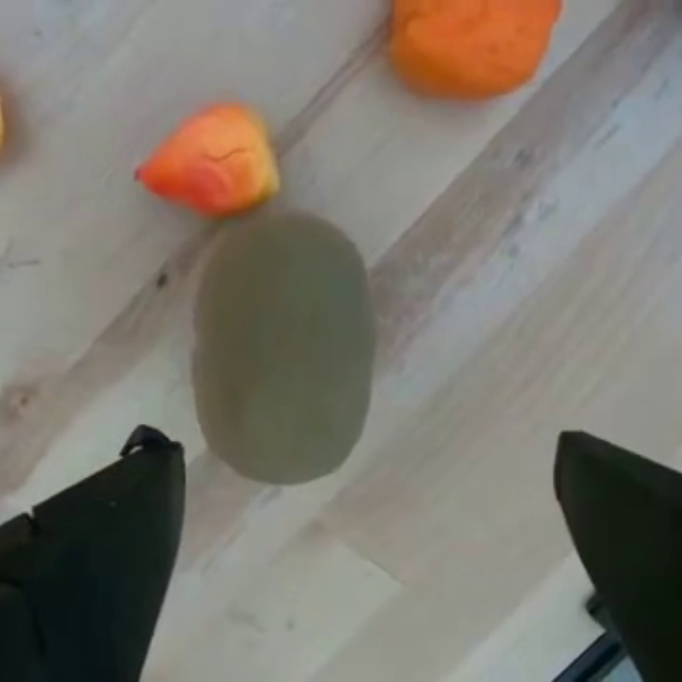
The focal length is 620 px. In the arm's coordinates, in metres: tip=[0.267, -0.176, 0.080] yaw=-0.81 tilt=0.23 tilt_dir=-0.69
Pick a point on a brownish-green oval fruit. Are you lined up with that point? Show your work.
Brownish-green oval fruit: at (283, 345)
Spot straight below the gripper: (313, 371)
Offset right in the image ≈ -0.007 m
Offset up in the image ≈ 0.007 m
Image right, in the arm's axes = (cos(yaw), sin(yaw)) = (cos(-0.81), sin(-0.81)) = (0.689, -0.724)
Image up, in the arm's axes = (-sin(yaw), cos(yaw)) = (0.724, 0.689)
Move = offset right × image right + offset up × image up = -0.007 × (0.689, -0.724) + 0.007 × (0.724, 0.689) = (0.000, 0.010) m
New position = tip + move = (0.267, -0.176) + (0.000, 0.010) = (0.267, -0.166) m
Length of the move = √(0.000² + 0.010²) = 0.010 m
Lined up (within 0.02 m)? 0.010 < 0.02, so yes
